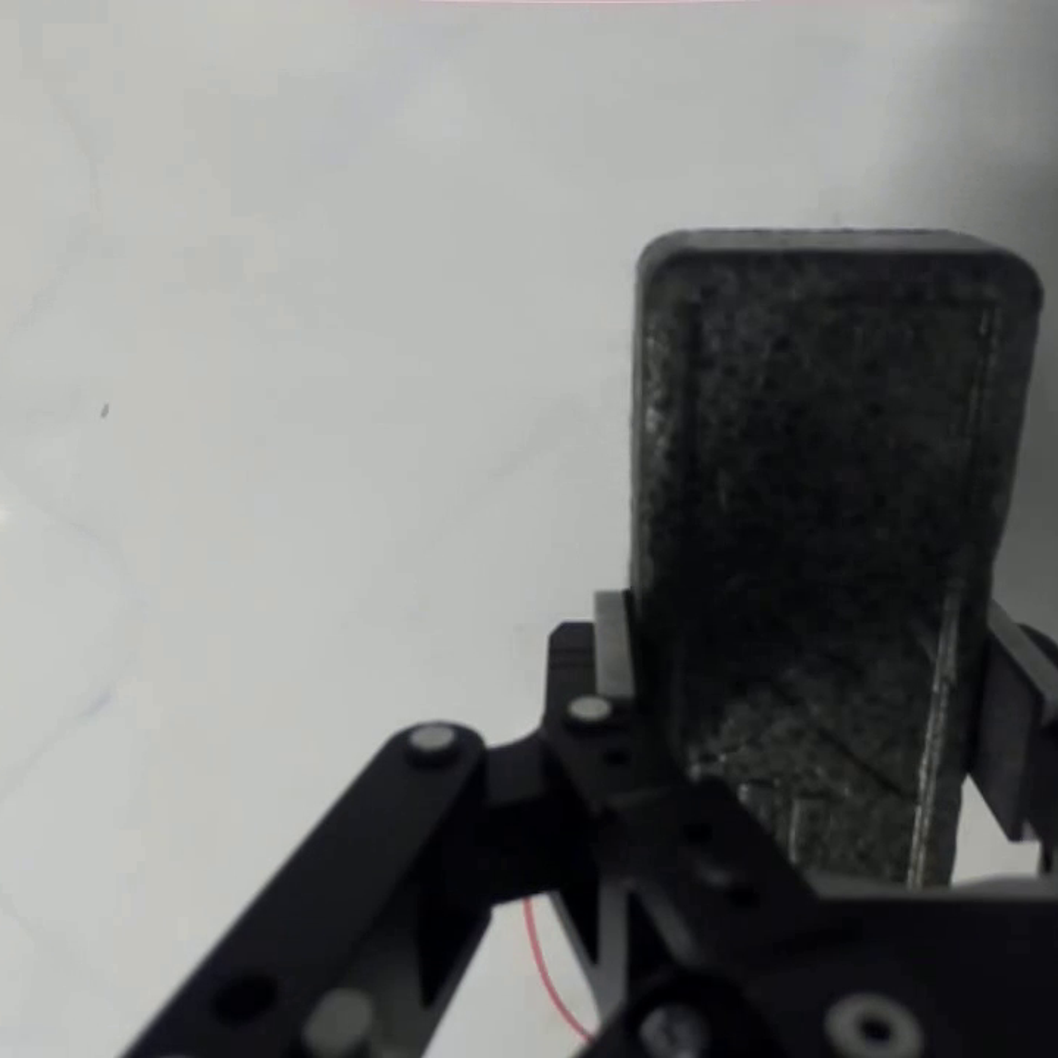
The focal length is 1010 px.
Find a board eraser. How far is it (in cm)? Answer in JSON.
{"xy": [832, 343], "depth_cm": 13.2}
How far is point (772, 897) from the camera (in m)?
0.088
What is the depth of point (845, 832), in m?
0.155
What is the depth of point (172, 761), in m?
0.273
